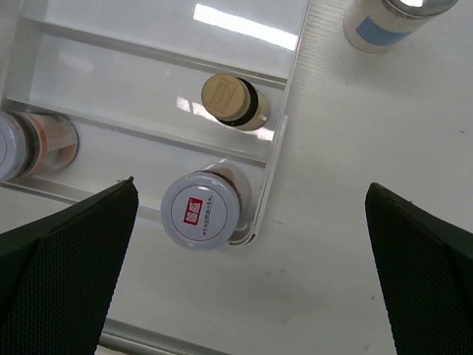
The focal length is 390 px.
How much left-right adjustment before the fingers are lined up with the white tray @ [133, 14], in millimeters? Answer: 131 mm to the left
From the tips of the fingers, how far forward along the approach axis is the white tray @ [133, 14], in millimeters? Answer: 270 mm
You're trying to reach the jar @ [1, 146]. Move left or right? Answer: left
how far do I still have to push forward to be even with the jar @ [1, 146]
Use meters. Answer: 0.110 m
